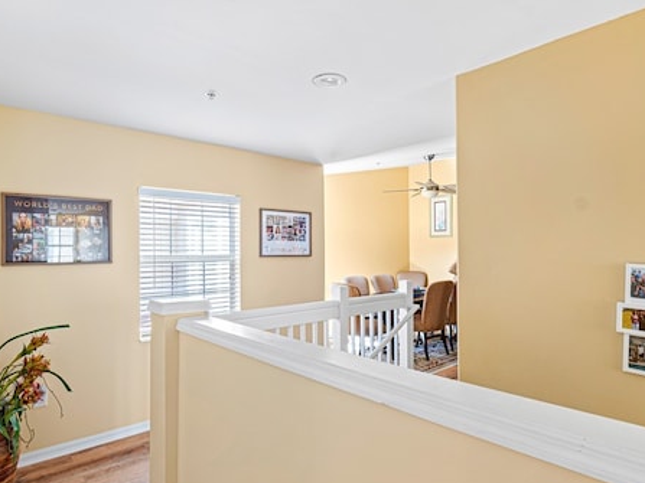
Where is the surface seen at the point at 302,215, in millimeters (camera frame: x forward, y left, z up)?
(4320, 192, 257)

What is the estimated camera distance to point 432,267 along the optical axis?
7126mm

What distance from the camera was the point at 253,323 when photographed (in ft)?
8.09

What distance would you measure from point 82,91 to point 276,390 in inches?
82.9

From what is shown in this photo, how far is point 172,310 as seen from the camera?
84.0 inches

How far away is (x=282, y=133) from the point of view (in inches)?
130

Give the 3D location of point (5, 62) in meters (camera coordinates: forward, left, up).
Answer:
(2.17, 1.51, 0.85)

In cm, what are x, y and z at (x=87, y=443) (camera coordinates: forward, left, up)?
(298, 162, -141)

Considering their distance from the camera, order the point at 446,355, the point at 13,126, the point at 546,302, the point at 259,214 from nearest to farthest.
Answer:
1. the point at 546,302
2. the point at 13,126
3. the point at 259,214
4. the point at 446,355

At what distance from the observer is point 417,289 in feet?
19.5

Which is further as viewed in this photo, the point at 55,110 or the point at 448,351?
the point at 448,351

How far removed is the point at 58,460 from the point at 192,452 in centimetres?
146

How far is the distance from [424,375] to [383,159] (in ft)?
11.8

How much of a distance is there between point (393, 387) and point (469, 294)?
51.6 inches

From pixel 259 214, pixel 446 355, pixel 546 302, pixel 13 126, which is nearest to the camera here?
pixel 546 302

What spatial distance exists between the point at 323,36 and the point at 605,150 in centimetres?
127

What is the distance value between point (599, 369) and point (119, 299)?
304 cm

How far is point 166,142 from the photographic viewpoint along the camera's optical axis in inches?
136

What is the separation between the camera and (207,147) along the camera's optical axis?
12.1 ft

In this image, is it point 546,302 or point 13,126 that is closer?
point 546,302

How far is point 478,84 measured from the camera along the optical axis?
215 cm

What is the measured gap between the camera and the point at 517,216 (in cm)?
198

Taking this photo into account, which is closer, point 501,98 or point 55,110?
point 501,98
